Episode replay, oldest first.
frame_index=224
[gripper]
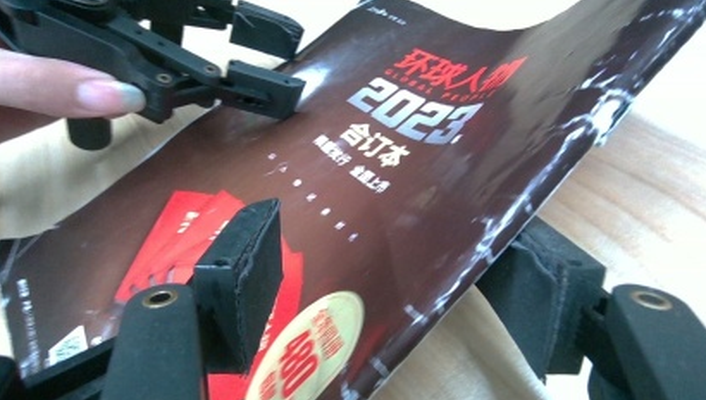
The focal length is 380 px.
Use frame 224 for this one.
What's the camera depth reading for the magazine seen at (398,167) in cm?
16 cm
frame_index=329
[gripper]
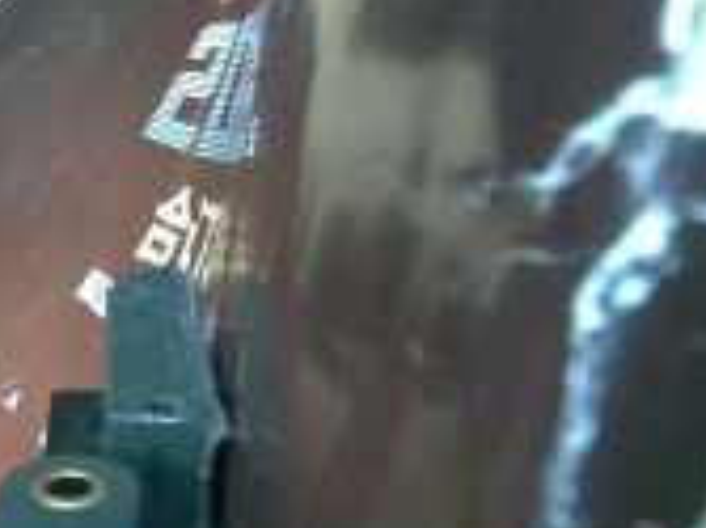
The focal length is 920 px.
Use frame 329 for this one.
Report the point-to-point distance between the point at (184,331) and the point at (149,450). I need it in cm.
2 cm
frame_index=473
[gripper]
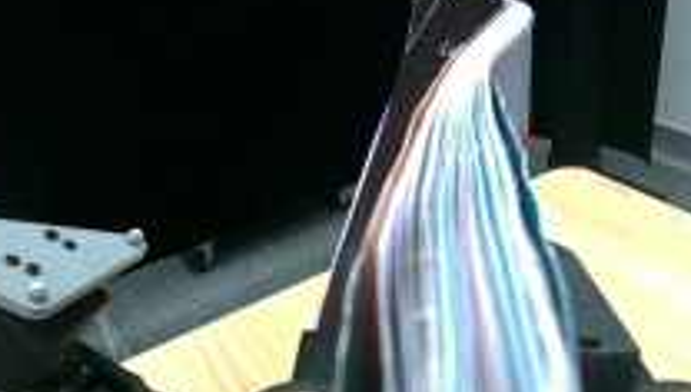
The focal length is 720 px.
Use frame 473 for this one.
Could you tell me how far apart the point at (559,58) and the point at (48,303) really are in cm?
154 cm
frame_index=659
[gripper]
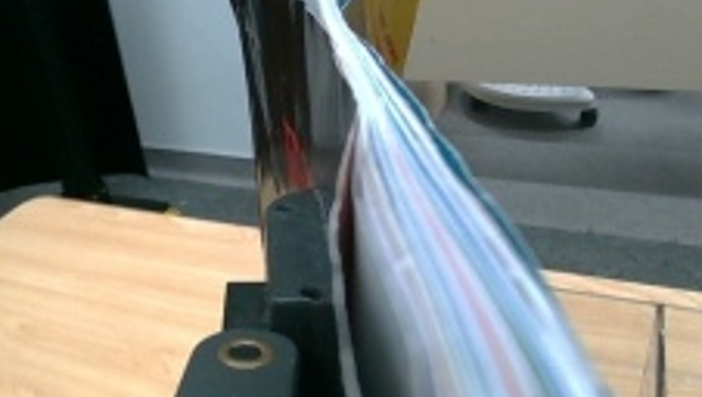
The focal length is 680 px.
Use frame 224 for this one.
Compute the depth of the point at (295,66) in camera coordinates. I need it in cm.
23 cm
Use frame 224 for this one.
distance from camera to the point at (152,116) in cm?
17 cm
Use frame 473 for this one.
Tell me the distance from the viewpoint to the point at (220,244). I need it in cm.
183 cm
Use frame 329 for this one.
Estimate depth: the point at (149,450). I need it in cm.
8 cm
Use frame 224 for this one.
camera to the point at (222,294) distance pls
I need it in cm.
7 cm
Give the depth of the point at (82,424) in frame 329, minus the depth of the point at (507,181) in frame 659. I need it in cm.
-179 cm
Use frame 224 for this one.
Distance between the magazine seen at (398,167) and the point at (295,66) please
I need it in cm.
11 cm
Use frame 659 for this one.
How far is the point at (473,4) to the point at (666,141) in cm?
81 cm
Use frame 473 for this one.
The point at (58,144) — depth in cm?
132 cm
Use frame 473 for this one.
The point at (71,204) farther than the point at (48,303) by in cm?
115 cm
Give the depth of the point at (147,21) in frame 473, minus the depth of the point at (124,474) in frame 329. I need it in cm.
125 cm
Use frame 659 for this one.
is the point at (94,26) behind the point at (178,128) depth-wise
No
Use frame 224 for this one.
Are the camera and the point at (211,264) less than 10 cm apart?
Yes
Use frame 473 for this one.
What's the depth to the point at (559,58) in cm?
161 cm
